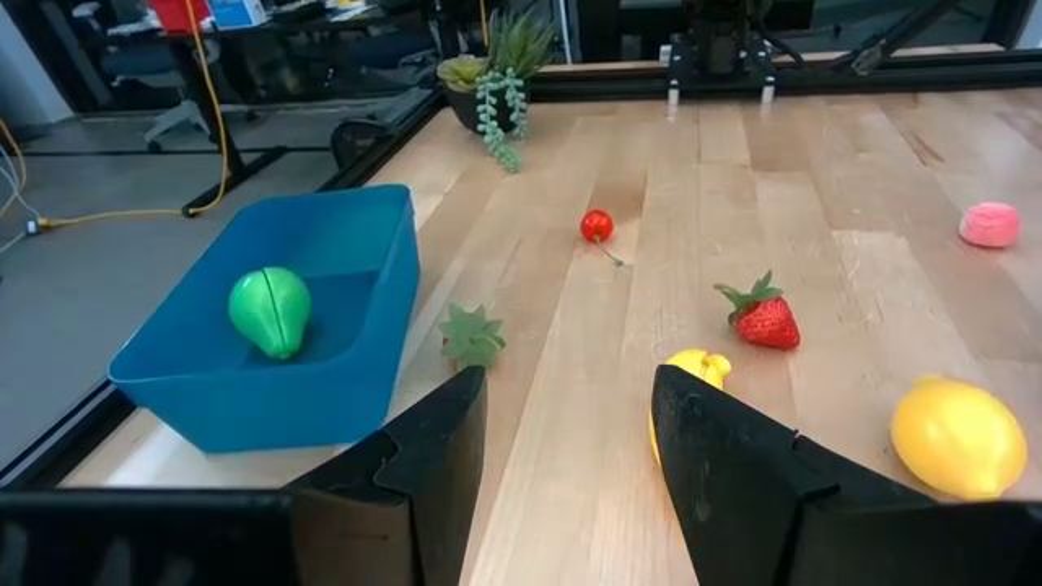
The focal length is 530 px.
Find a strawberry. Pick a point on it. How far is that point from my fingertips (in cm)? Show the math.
Where the fingertips would meet: at (574, 390), depth ≈ 11.0 cm
Strawberry: at (761, 319), depth ≈ 29.6 cm
Forward = object depth − fingertip depth = 29.6 − 11.0 = 18.6 cm
Right of the fingertips ≈ 12.2 cm
Down from the fingertips ≈ -0.7 cm
Distance = √(forward² + right² + down²) = √(18.6² + 12.2² + (-0.7)²) = 22.3 cm
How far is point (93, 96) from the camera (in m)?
3.705
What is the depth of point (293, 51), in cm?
339.2
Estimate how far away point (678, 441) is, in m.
0.091
